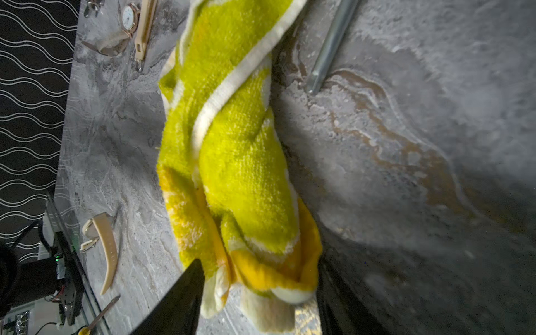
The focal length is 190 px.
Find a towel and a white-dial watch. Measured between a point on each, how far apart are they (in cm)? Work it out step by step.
Towel: pixel (241, 219), depth: about 9.1 cm
White-dial watch: pixel (129, 21), depth: about 25.7 cm
Offset in the image plane: about 26.8 cm
Depth offset = 25.7 - 9.1 = 16.6 cm
Total distance = sqrt(offset in the image plane^2 + depth offset^2) = sqrt(26.8^2 + 16.6^2) = 31.5 cm
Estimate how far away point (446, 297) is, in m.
0.08
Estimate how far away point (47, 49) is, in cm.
48.4
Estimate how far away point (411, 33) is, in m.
0.09
